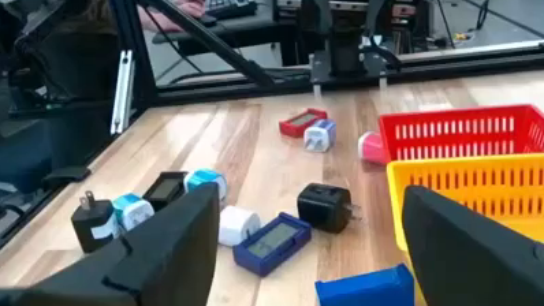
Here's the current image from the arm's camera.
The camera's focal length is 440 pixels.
Q: What depth would a depth sensor at the camera report for the spot at (151, 60)? Measure in cm. Format: JSON
A: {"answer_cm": 77.5}
Q: Which lies at the greater depth: the spot at (179, 204) or the spot at (539, 208)? Format: JSON
A: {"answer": "spot at (539, 208)"}
Q: Need depth of the spot at (228, 0) from the camera. Measure in cm. Format: JSON
A: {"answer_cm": 133.4}
Q: which of the spot at (69, 82) and the spot at (353, 230) does the camera see from farther away
Format: JSON
A: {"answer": "spot at (69, 82)"}
